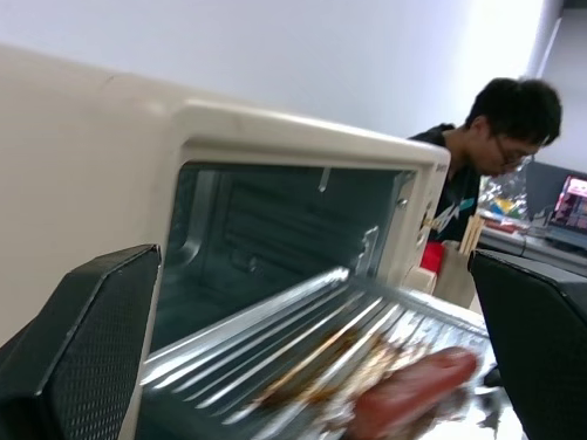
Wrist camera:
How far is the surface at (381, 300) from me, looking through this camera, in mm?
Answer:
452 mm
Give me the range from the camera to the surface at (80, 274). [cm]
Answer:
7.6 cm
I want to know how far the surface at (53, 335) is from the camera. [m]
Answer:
0.062 m
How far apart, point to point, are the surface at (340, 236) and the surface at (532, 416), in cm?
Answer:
40.0 cm
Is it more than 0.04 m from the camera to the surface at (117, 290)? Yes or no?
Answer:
yes
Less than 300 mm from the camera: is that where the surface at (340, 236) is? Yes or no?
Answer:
no
